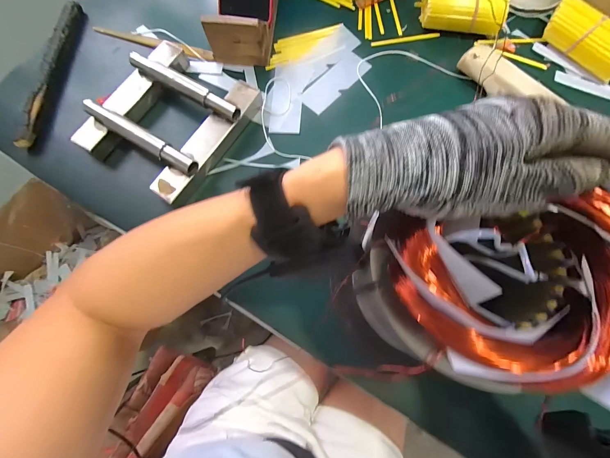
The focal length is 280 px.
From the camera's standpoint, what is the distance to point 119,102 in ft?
1.25

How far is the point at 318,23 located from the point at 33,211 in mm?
849

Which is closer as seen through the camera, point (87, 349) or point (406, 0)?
point (87, 349)

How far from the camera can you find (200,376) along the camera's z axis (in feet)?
1.66

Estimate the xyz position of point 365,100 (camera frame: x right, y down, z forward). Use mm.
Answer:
(88, -187, 406)

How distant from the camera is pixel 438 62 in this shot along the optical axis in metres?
0.41

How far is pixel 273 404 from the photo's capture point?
43.5cm

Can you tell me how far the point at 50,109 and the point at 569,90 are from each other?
2.512 feet

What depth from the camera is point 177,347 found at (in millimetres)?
973

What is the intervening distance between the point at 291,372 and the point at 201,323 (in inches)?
25.75

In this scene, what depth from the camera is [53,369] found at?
15.1cm

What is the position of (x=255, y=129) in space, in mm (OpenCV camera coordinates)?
(-70, -141, 395)

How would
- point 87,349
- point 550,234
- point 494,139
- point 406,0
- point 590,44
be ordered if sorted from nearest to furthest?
point 494,139, point 87,349, point 550,234, point 590,44, point 406,0

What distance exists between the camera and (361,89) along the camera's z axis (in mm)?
412

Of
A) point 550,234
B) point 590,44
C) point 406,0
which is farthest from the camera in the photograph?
point 406,0

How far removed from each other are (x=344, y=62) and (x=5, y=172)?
923mm

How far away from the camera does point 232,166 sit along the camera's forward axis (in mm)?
380

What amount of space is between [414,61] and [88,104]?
46.2 centimetres

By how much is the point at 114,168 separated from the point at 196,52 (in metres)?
0.21

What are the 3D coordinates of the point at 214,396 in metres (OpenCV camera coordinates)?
(-0.149, 0.276, 0.459)

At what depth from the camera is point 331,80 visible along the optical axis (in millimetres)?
417

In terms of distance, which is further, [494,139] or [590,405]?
[590,405]

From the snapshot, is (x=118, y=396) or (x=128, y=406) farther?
(x=128, y=406)
